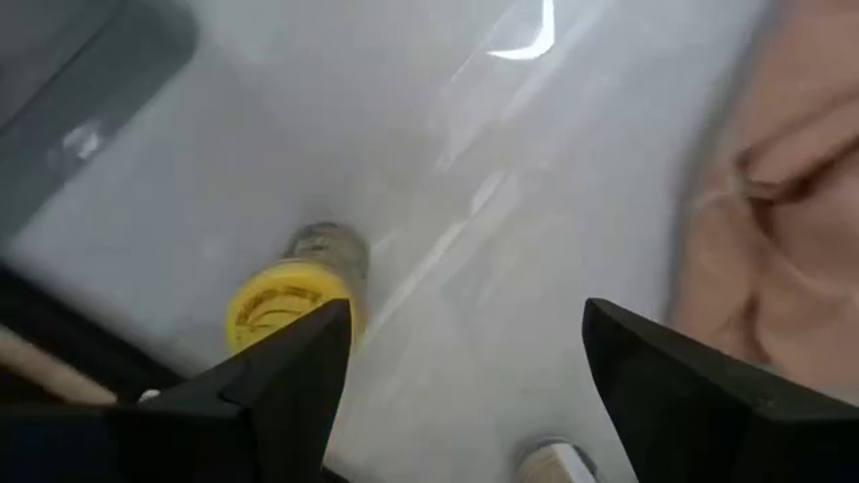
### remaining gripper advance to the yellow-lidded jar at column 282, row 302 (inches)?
Approximately 1.9 in

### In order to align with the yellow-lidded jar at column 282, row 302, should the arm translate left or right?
Left

